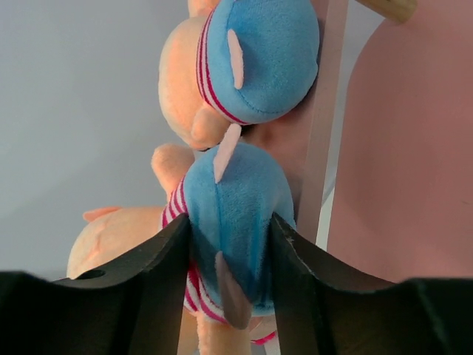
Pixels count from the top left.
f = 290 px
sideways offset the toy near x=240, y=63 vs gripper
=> Approximately 0.006 m to the right.
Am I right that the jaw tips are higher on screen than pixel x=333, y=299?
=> Yes.
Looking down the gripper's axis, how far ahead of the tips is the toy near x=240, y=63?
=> About 0.072 m along the axis.
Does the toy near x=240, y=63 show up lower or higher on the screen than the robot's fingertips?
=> In the shot, the toy near x=240, y=63 appears higher than the robot's fingertips.
